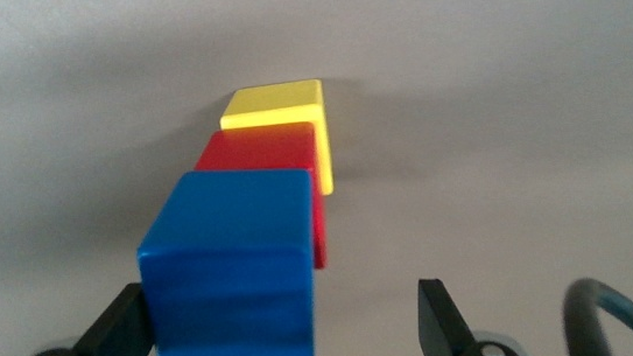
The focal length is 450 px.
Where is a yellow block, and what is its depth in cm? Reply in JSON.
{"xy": [287, 103], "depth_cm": 22.3}
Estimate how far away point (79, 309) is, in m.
0.32
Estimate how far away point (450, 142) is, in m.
0.27
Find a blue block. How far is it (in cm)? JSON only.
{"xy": [225, 252], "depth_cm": 13.1}
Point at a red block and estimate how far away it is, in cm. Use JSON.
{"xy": [285, 145], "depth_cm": 19.3}
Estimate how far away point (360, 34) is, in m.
0.25
